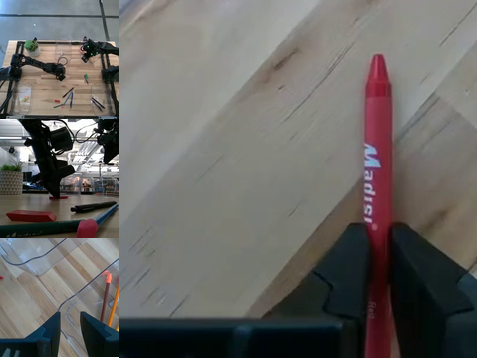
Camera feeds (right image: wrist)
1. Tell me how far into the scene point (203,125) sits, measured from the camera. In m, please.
0.10
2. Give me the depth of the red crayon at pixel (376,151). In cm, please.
9
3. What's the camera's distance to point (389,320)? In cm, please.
9
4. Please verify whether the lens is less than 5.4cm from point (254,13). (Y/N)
N
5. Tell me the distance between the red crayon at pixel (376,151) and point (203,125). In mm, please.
43
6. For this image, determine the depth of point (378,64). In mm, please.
91
